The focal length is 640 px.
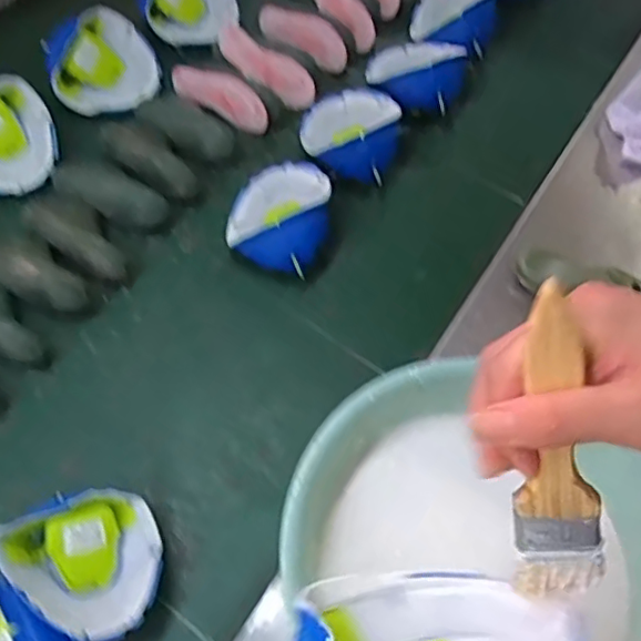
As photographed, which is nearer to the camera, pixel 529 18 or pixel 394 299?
pixel 394 299

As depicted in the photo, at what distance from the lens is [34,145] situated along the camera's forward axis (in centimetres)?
77.9

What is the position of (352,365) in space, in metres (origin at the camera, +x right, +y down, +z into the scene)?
(0.035, 0.049, 0.701)

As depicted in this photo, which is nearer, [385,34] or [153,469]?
[153,469]

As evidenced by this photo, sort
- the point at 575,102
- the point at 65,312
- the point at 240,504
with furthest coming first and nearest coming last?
1. the point at 575,102
2. the point at 65,312
3. the point at 240,504

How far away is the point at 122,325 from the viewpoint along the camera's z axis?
70.8 cm

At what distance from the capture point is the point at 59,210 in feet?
2.406

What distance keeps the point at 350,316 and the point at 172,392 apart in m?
0.216

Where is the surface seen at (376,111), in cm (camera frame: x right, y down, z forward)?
(7.1, -26.7, 81.4)

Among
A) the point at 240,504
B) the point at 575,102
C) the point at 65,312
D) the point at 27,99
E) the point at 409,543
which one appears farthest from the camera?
the point at 575,102

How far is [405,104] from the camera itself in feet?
2.804

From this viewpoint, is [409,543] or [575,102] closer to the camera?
[409,543]

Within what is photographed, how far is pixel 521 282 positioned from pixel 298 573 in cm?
42.1

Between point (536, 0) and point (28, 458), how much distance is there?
931 millimetres

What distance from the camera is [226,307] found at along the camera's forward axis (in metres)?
0.739

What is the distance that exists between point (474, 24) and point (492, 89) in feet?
0.291

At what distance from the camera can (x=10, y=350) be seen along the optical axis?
2.159 feet

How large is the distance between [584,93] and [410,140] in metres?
0.283

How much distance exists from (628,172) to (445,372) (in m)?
0.470

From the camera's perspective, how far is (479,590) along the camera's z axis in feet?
1.166

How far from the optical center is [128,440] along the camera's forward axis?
2.142 feet

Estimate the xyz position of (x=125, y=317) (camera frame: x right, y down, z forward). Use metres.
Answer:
(-0.218, -0.003, 0.713)

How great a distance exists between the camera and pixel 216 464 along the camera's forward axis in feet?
2.113
